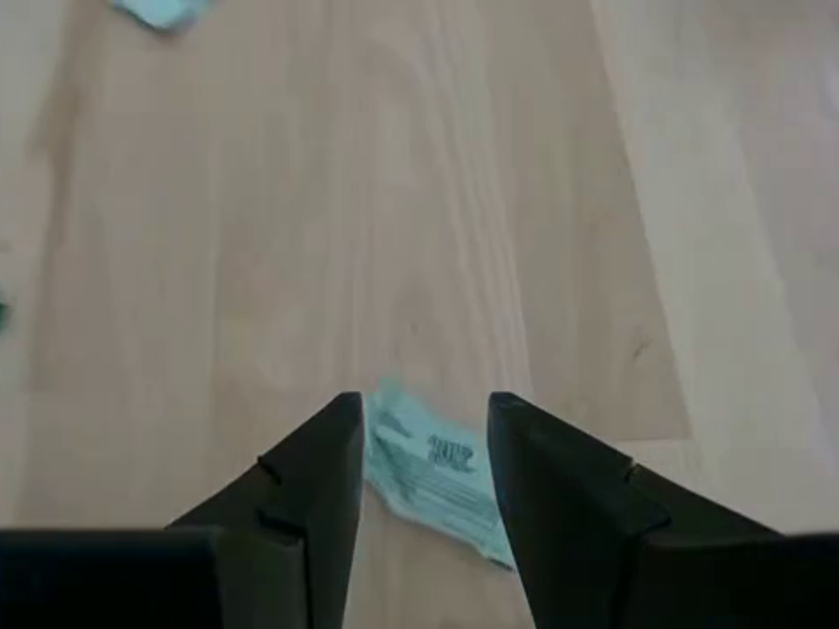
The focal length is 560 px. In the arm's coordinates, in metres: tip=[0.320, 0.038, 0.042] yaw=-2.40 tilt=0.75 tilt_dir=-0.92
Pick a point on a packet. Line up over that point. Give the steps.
Packet: at (427, 463)
Going straight down, the gripper lands at: (394, 450)
Error right in the picture ≈ 0.009 m
Error up in the picture ≈ -0.002 m
Picture right, in the arm's axes = (cos(yaw), sin(yaw)) = (cos(-2.40), sin(-2.40)) = (-0.737, -0.675)
Picture up, in the arm's axes = (-sin(yaw), cos(yaw)) = (0.675, -0.737)
Move = error right × picture right + error up × picture up = 0.009 × (-0.737, -0.675) + (-0.002) × (0.675, -0.737) = (-0.008, -0.005) m
New position = tip + move = (0.320, 0.038) + (-0.008, -0.005) = (0.312, 0.033) m
Distance to move = √((-0.008)² + (-0.005)²) = 0.009 m
Lined up before the move (within 0.02 m)? 0.009 < 0.02, so yes
